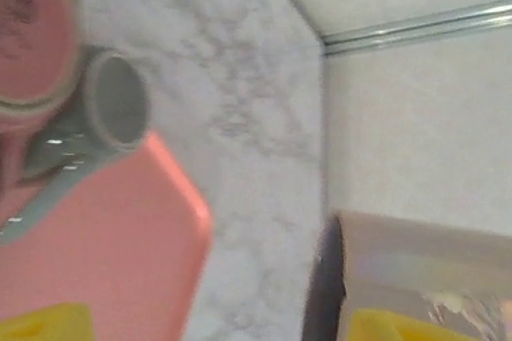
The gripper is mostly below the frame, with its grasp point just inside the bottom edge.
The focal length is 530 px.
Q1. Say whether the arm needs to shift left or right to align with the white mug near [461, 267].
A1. Right.

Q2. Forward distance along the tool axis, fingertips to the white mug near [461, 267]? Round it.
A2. 8 centimetres.

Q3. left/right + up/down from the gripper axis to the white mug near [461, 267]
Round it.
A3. Right: 8 centimetres, then down: 5 centimetres.

